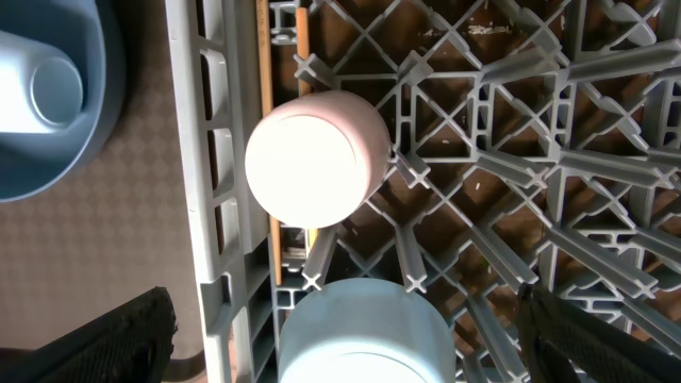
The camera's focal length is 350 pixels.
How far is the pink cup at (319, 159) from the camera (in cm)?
14.9
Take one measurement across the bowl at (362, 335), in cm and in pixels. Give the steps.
Actual span ≈ 10.4 cm
Opposite edges: (282, 330), (448, 330)
Span in the image = 448 − 282 = 166 px
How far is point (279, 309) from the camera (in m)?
0.269
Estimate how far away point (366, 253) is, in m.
0.267
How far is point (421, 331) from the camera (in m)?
0.196
